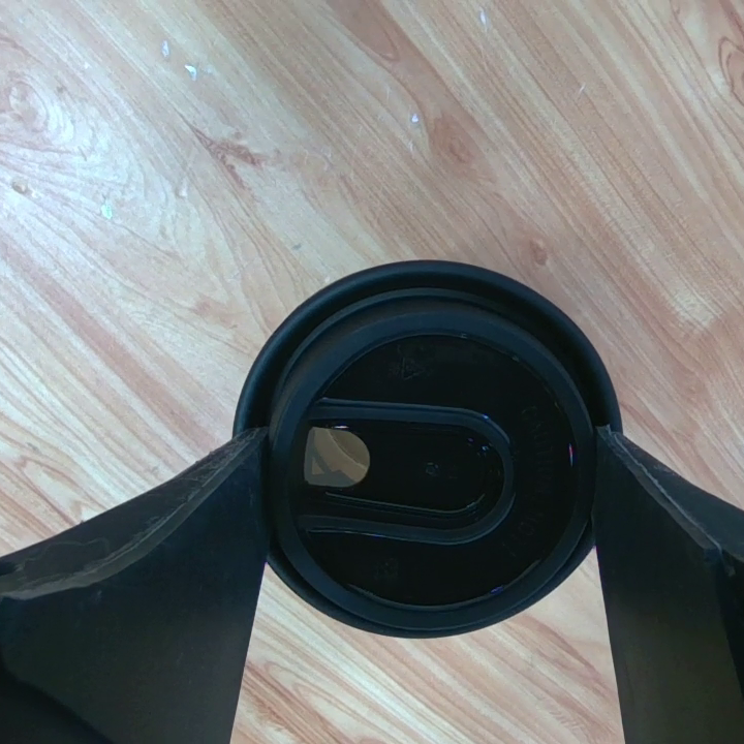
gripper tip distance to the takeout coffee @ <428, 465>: 0.7 centimetres
